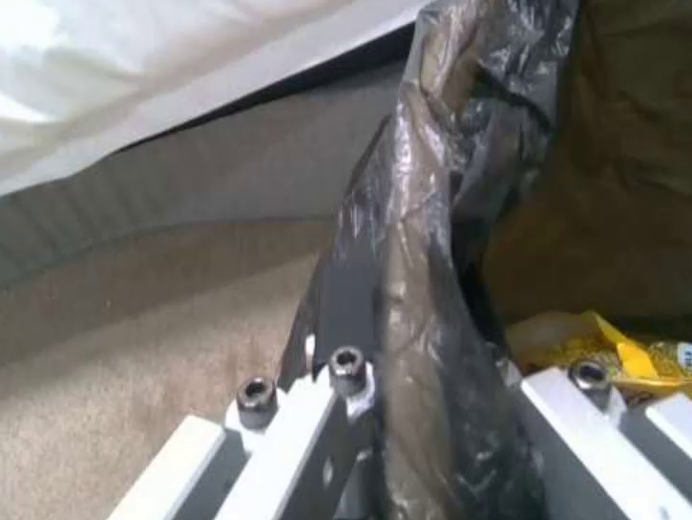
Input: Which of point (x=144, y=169) and point (x=30, y=160) is at the greater distance from the camera?
Output: point (x=144, y=169)
Input: Please identify which of point (x=104, y=434) and point (x=150, y=61) is nearest the camera.
Output: point (x=150, y=61)
Input: In this image, is point (x=147, y=292) over 20 inches away from the camera?
Output: yes
